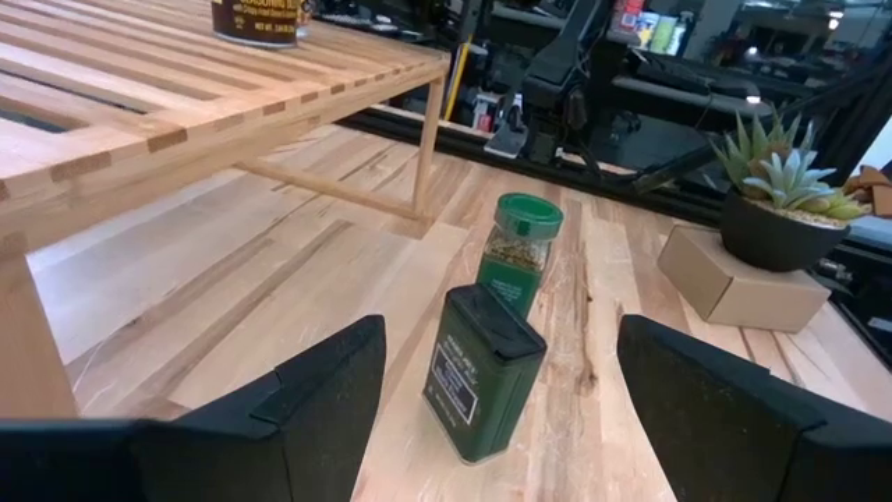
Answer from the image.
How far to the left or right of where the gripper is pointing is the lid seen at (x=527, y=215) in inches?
right 1.6
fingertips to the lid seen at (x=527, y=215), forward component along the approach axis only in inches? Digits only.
7.4
